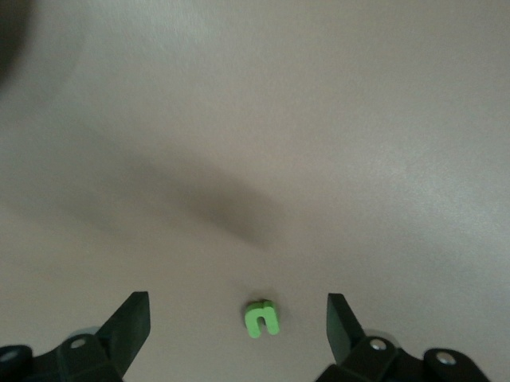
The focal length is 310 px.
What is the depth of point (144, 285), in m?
0.231
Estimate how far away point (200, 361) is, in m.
0.245
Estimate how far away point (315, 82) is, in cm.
19.4
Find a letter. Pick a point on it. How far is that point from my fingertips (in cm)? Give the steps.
Where the fingertips would meet: at (238, 311), depth: about 16.4 cm
Letter: at (260, 314), depth: about 22.4 cm
Ahead = object depth - fingertip depth = 22.4 - 16.4 = 6.0 cm
Right of the fingertips: about 1.2 cm
Down from the fingertips: about 2.6 cm
Distance = sqrt(ahead^2 + right^2 + down^2) = sqrt(6.0^2 + 1.2^2 + 2.6^2) = 6.6 cm
